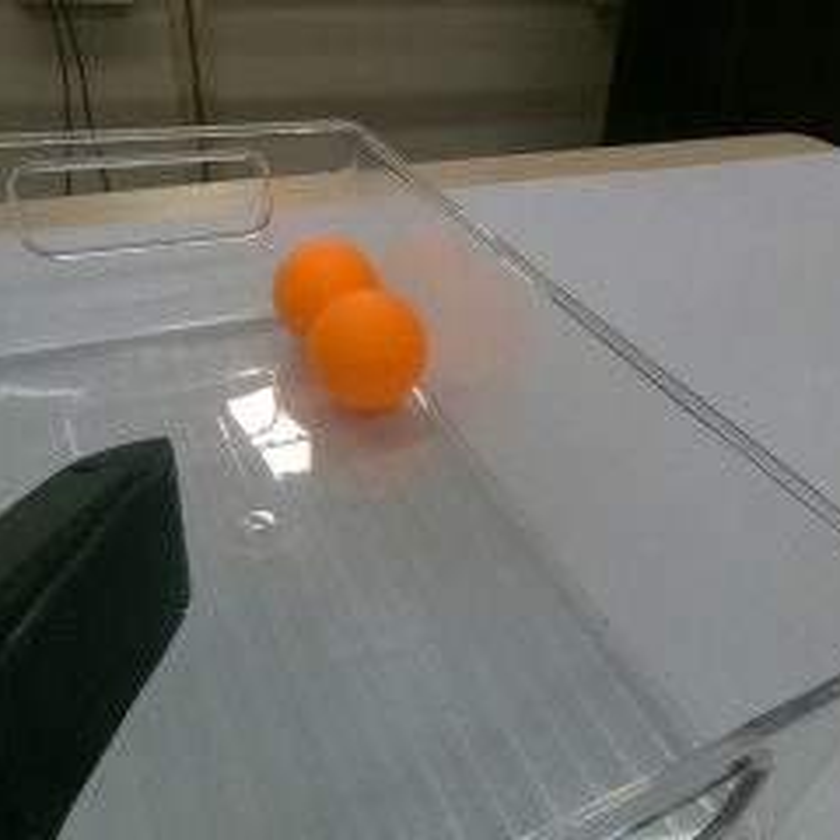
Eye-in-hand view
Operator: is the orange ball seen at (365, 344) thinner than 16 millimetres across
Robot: nope
